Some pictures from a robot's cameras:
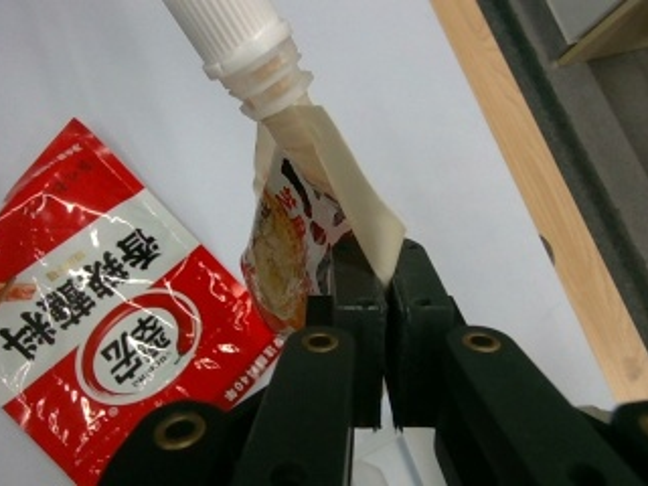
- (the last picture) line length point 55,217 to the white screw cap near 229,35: 27.1 cm.
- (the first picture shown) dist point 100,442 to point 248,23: 28.6 cm.
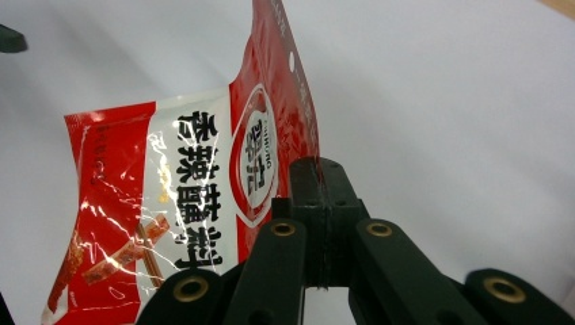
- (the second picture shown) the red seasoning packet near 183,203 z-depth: 19.0 cm.
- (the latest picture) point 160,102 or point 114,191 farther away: Point 160,102.
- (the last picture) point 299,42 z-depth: 26.8 cm.
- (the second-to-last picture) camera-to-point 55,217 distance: 29.5 cm.
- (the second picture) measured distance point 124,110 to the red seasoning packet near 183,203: 9.2 cm.
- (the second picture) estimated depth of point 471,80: 25.0 cm.
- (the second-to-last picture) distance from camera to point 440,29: 46.7 cm.
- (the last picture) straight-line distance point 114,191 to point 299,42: 19.4 cm.
